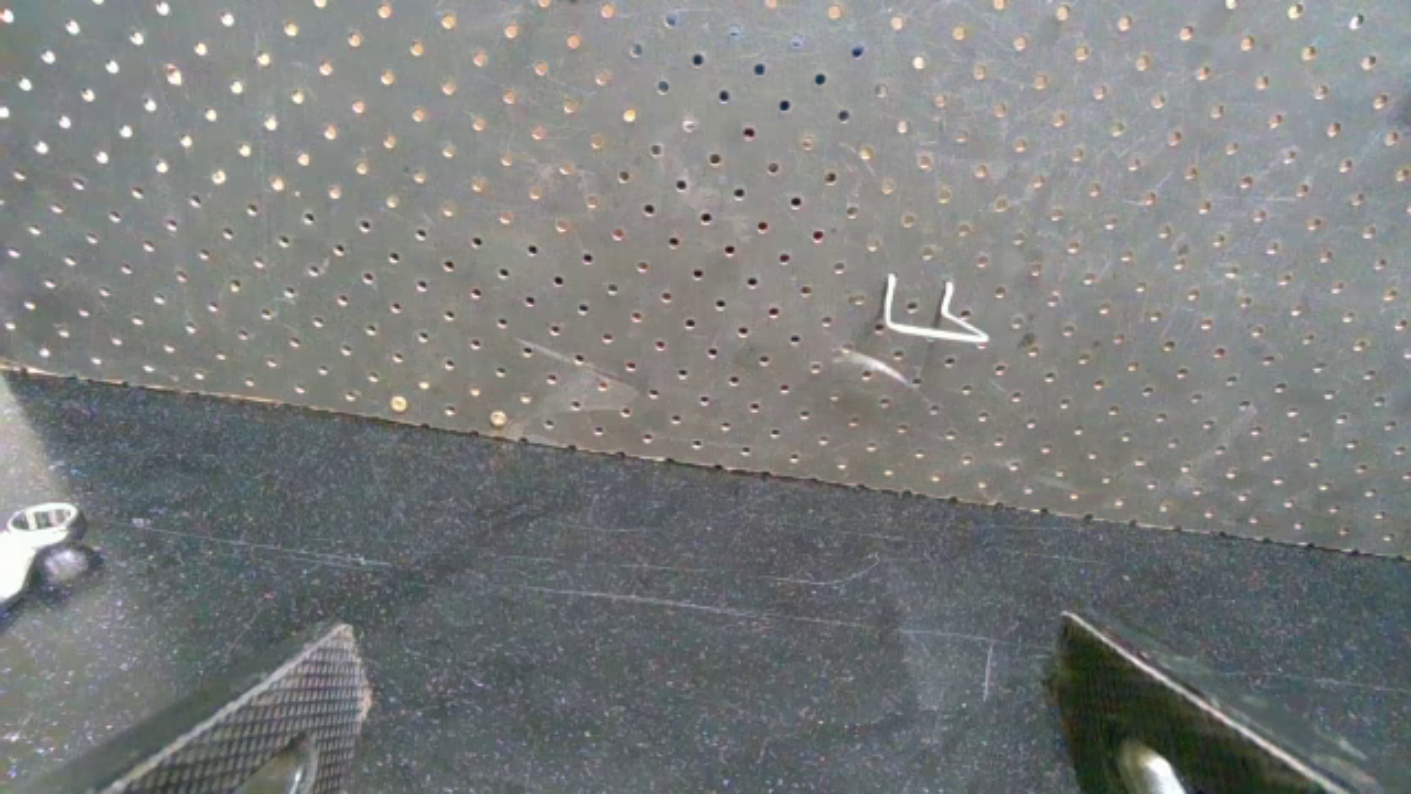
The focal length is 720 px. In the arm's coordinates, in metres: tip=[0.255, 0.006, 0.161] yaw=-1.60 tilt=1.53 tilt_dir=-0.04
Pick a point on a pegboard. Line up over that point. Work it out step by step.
Pegboard: at (541, 219)
Where the gripper would land: below the picture
Error right in the picture ≈ -0.082 m
Error up in the picture ≈ 0.256 m
Picture right, in the arm's axes = (cos(yaw), sin(yaw)) = (cos(-1.60), sin(-1.60)) = (-0.029, -1.000)
Picture up, in the arm's axes = (-sin(yaw), cos(yaw)) = (1.000, -0.029)
Move = error right × picture right + error up × picture up = -0.082 × (-0.029, -1.000) + 0.256 × (1.000, -0.029) = (0.258, 0.075) m
New position = tip + move = (0.255, 0.006) + (0.258, 0.075) = (0.513, 0.081) m
Length of the move = √(0.258² + 0.075²) = 0.269 m
Already lined up (within 0.02 m)? 0.269 ≥ 0.02, so no
